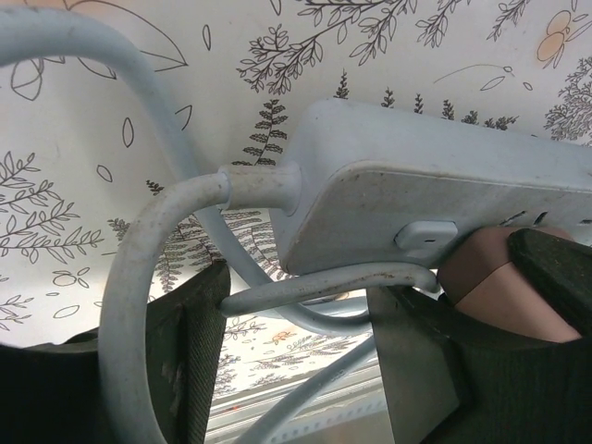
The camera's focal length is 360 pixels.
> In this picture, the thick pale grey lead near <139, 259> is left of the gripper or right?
left
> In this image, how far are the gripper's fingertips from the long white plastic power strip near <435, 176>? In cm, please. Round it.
8
